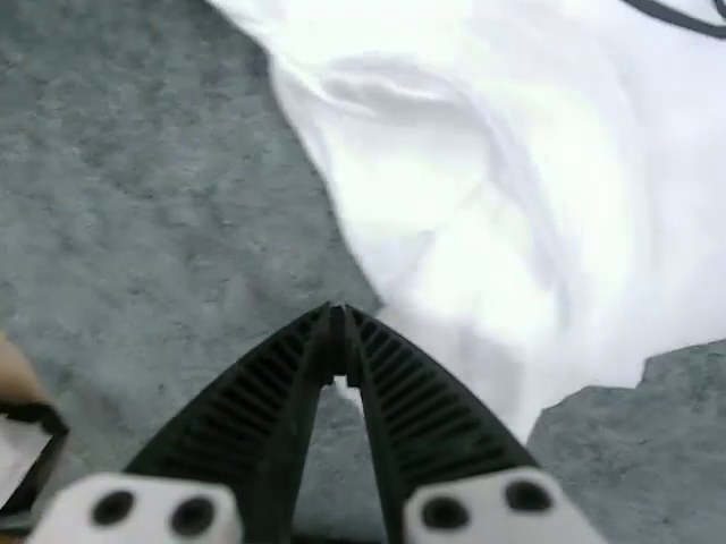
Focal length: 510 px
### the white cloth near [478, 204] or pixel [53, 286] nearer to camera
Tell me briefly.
The white cloth near [478, 204], I think.

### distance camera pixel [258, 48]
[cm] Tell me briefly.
Roughly 13.8 cm from the viewpoint.

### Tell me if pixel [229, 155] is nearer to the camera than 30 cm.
Yes.

